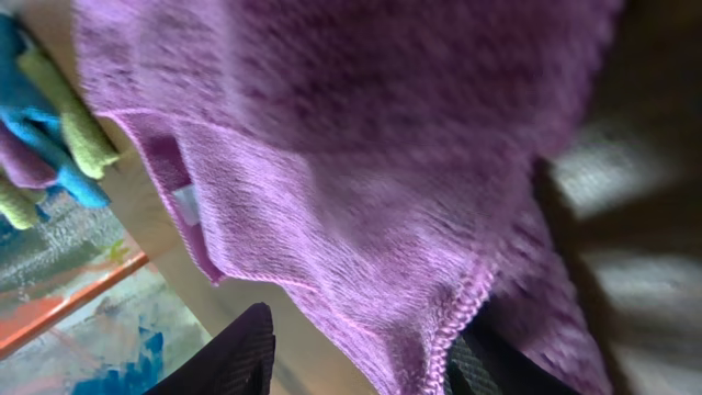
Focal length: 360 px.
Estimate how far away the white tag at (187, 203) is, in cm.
16.5
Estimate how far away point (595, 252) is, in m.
0.061
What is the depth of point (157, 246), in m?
0.553
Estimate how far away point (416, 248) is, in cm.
7.6
